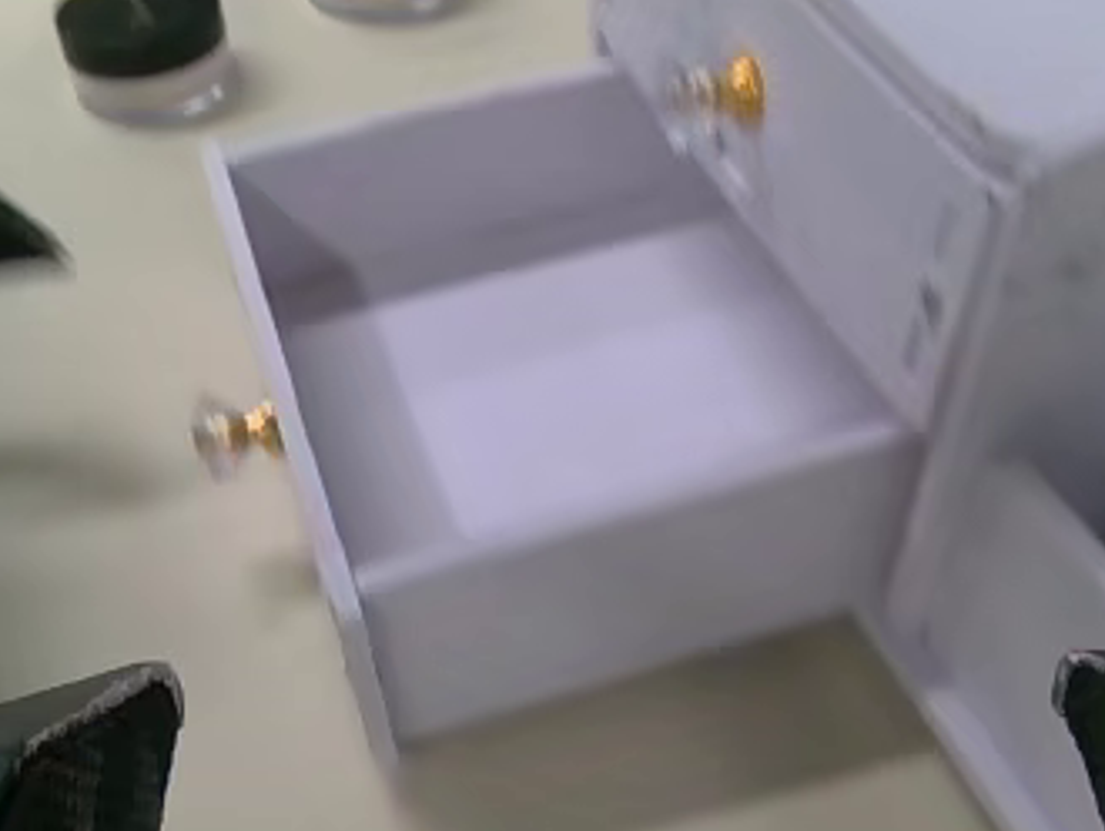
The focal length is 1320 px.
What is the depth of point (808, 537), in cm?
25.8
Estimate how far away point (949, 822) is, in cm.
25.9
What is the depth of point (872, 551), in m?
0.267
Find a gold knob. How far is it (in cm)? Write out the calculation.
Location: (724, 92)
Edge pixels: (681, 90), (765, 90)
Apparent size = 765 - 681 = 84 px
Actual size ≈ 1.7 cm
Depth = focal length · actual size / apparent size = 1320 · 1.7 / 84 = 26.7 cm
